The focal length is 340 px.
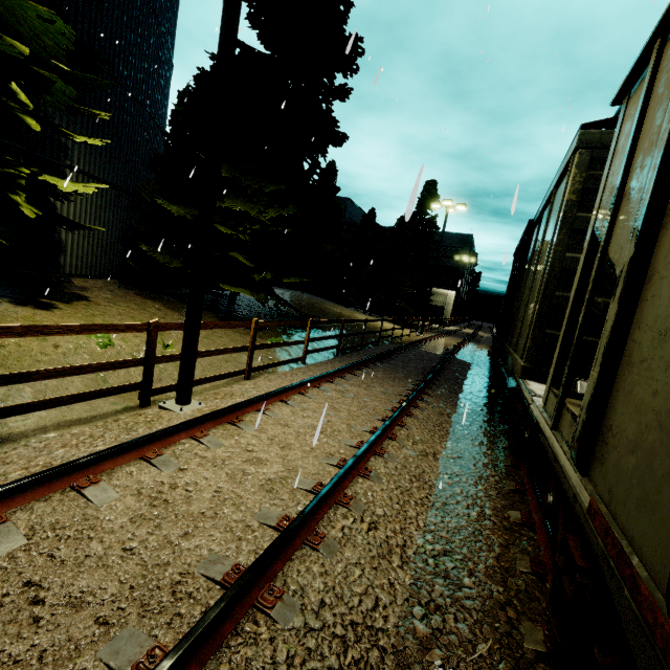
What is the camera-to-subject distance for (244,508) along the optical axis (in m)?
3.27

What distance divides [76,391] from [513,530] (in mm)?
6401

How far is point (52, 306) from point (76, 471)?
19.2 feet

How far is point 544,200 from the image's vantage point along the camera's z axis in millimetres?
6719

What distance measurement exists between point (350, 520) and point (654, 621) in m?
2.64

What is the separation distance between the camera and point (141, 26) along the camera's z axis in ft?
36.3

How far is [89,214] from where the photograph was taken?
10359mm

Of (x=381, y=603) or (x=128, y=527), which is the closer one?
(x=381, y=603)

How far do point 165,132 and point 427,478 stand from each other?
1268cm

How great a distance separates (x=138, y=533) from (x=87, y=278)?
34.6 ft

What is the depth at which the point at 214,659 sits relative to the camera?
1945 mm

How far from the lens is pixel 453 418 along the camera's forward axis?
7.47 metres

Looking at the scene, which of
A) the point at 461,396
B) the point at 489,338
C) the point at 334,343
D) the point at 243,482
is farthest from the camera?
the point at 489,338

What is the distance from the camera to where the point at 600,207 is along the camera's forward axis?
114 inches

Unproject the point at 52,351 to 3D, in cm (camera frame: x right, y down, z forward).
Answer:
(-467, 27, 554)

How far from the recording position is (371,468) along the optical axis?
14.5 ft

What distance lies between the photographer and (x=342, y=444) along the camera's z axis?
5.00m

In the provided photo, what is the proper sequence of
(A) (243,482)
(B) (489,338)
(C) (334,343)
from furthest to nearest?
1. (B) (489,338)
2. (C) (334,343)
3. (A) (243,482)

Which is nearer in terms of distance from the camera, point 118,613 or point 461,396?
point 118,613

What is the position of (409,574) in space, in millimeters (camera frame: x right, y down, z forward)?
(659, 2106, 2949)

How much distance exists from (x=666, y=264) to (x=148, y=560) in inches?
145

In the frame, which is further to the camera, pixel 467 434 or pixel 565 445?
pixel 467 434

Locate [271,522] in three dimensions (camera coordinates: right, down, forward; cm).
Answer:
(-58, 173, 308)
